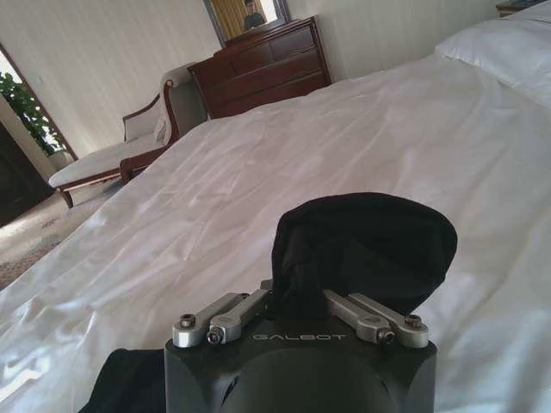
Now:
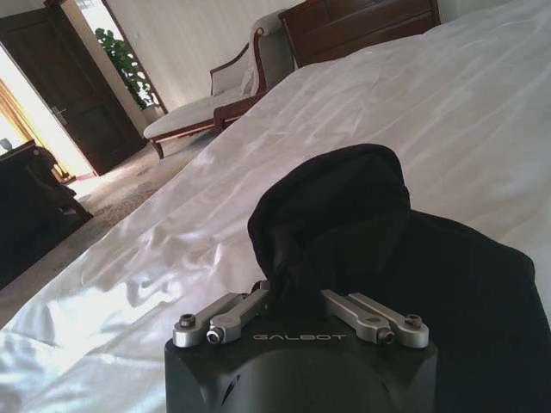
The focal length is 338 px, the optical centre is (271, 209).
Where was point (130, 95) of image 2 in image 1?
[34, 140]
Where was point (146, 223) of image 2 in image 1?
[26, 294]
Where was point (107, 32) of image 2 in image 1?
[5, 75]
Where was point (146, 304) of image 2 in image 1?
[12, 384]
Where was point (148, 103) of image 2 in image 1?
[56, 149]
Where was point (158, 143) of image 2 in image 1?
[67, 191]
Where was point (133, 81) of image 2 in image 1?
[38, 125]
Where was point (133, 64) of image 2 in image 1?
[37, 108]
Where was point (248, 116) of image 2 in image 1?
[146, 173]
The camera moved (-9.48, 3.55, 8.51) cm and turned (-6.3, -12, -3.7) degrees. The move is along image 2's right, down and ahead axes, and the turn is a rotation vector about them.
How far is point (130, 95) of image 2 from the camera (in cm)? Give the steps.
Same point in image 1: (34, 140)
Lens distortion: small
With the camera's turn undone = (34, 140) rotated by (6.3, 12, 3.7) degrees = (128, 98)
Disparity in y = 98 - 95 = 3 px, too small to triangulate
Depth: about 489.8 cm
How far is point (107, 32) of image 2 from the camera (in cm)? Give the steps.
Same point in image 1: (5, 75)
Lens distortion: small
With the camera's turn undone = (5, 75) rotated by (6.3, 12, 3.7) degrees = (104, 36)
Disparity in y = 36 - 32 = 4 px, too small to triangulate
Depth: about 448.3 cm
